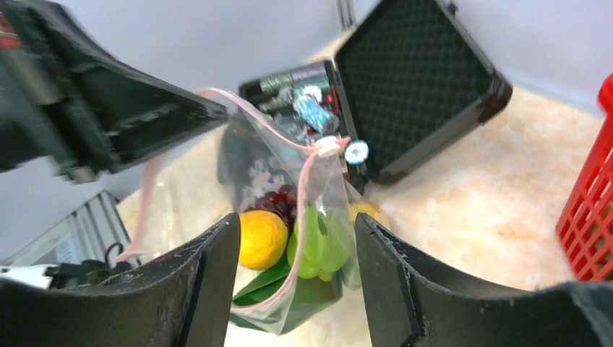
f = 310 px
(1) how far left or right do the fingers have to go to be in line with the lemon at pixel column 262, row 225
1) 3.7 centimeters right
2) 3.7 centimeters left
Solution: 2
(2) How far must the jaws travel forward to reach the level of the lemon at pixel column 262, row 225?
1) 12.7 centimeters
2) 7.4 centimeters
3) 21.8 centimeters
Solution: 2
